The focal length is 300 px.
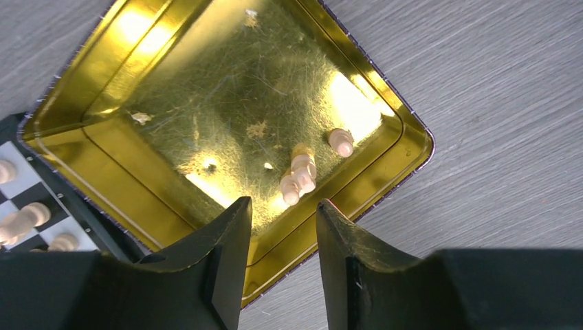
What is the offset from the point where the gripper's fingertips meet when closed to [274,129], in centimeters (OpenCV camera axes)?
(-0.6, -4.5, 6.0)

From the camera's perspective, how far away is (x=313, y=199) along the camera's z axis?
8.86 inches

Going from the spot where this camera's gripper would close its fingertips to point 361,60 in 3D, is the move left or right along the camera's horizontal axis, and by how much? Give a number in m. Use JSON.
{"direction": "right", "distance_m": 0.044}

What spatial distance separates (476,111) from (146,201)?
0.243 meters

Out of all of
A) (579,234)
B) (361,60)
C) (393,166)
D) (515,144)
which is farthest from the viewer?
(579,234)

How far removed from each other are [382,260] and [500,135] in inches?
7.76

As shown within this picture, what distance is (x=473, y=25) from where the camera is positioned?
190 millimetres

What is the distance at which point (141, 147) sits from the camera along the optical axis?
0.214 metres

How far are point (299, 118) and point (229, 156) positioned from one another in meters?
0.057

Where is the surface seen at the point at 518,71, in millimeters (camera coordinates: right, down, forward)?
(156, -65, 198)

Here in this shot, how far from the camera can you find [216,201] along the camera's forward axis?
0.744ft

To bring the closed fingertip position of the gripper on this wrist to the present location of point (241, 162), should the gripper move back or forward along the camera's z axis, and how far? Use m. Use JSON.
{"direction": "forward", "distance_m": 0.067}

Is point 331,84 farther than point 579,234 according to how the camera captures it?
No

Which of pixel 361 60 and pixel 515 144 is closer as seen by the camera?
pixel 361 60

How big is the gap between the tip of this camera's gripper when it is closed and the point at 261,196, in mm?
77

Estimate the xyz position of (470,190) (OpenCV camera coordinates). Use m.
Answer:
(0.139, 0.017, 0.225)

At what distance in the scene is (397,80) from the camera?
0.201 meters

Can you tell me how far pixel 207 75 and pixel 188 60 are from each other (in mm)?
15

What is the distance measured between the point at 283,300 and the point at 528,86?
0.811ft

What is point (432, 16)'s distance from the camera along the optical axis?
0.620 ft

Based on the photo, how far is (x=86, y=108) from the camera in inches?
8.05

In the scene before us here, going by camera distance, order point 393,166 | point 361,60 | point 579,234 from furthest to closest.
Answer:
1. point 579,234
2. point 393,166
3. point 361,60

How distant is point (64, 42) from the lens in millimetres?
198

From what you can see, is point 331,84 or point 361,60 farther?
point 331,84

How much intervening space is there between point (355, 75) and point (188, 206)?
0.507 ft

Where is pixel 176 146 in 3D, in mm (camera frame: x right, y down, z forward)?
(-80, -16, 214)

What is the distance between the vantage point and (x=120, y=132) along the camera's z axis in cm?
21.1
